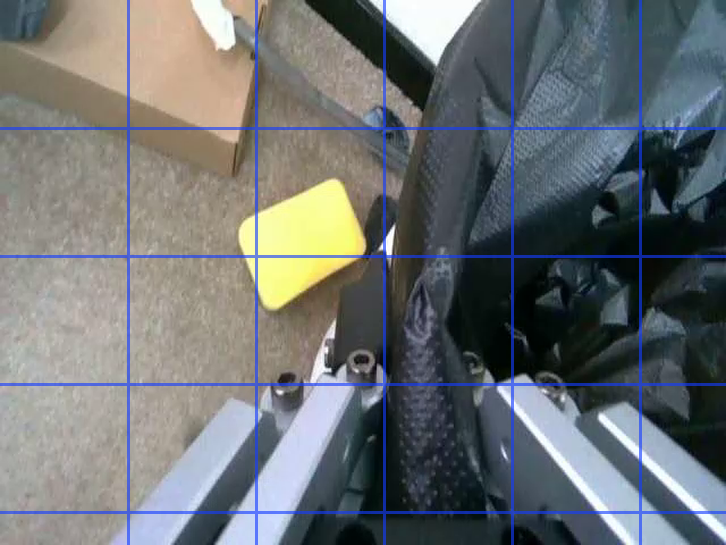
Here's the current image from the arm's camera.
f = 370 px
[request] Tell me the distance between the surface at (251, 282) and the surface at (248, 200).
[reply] About 2.4 inches.
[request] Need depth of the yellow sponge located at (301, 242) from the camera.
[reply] About 14.0 inches.
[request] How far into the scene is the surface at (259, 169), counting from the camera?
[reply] About 14.6 inches.
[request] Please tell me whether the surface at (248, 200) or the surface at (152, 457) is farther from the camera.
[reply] The surface at (248, 200).
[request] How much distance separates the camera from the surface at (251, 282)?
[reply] About 13.7 inches.
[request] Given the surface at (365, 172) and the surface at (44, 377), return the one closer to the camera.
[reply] The surface at (44, 377).
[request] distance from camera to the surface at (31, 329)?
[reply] About 10.8 inches.
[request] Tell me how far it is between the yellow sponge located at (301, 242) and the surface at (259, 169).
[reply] About 2.9 inches.
